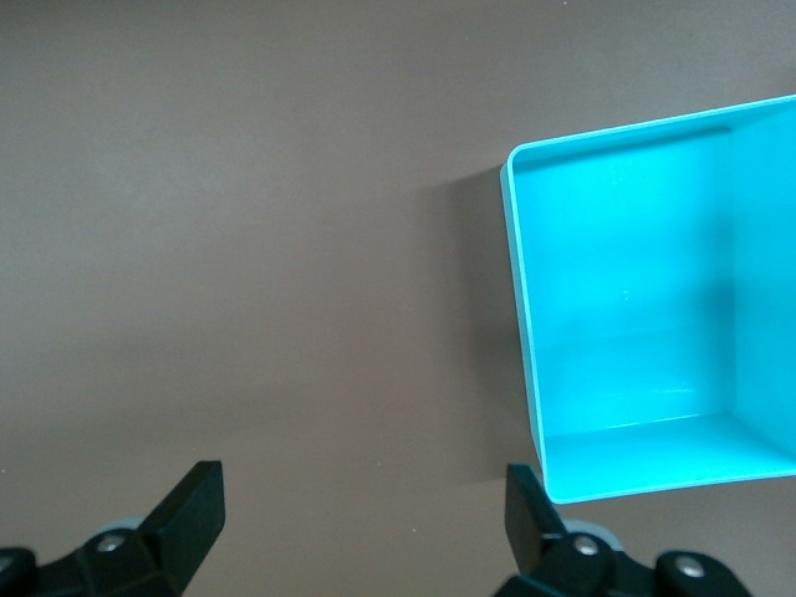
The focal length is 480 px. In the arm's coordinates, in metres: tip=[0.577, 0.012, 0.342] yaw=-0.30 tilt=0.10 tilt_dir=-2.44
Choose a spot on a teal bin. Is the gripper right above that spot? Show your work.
Teal bin: at (653, 229)
Spot straight below the gripper: (405, 290)
Gap right in the image ≈ 0.249 m
Gap up in the image ≈ 0.061 m
Image right, in the arm's axes = (cos(yaw), sin(yaw)) = (cos(-0.30), sin(-0.30)) = (0.955, -0.296)
Image up, in the arm's axes = (-sin(yaw), cos(yaw)) = (0.296, 0.955)
Move = gap right × image right + gap up × image up = 0.249 × (0.955, -0.296) + 0.061 × (0.296, 0.955) = (0.256, -0.015) m
Target = tip + move = (0.577, 0.012) + (0.256, -0.015) = (0.833, -0.003) m
Distance to move = √(0.256² + (-0.015)²) = 0.256 m
Lined up (within 0.02 m)? 0.256 ≥ 0.02, so no
